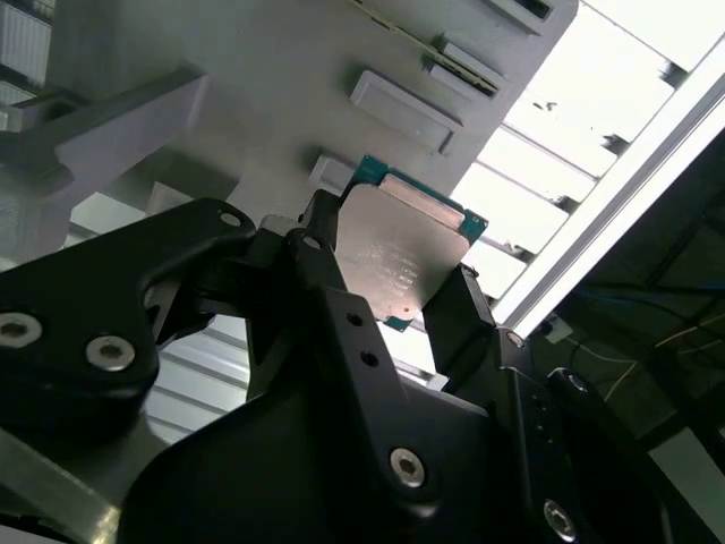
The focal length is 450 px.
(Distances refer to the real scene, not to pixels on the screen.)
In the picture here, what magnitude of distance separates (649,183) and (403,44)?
6.25 inches

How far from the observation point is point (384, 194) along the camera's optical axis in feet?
0.434

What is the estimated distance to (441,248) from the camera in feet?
0.464

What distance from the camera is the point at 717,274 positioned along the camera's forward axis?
1.198m

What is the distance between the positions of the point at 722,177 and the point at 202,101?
1271 mm

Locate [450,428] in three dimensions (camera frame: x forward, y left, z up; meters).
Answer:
(0.082, -0.016, -0.029)

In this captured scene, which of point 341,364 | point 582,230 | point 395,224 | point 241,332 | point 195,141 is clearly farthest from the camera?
point 241,332

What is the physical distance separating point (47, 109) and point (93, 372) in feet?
0.718

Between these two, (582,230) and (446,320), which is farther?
(582,230)

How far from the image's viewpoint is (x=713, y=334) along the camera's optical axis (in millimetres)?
1319

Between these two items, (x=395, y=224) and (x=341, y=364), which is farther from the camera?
(x=395, y=224)

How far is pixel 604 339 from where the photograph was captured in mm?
1340

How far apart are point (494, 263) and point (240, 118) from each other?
174 mm

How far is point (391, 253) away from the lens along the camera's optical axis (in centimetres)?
14.3

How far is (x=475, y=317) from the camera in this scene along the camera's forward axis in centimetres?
12.8

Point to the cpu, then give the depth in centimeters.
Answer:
[407, 251], 14.2 centimeters

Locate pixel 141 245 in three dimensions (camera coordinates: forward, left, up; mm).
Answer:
(83, 41, 5)

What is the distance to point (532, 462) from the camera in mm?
74
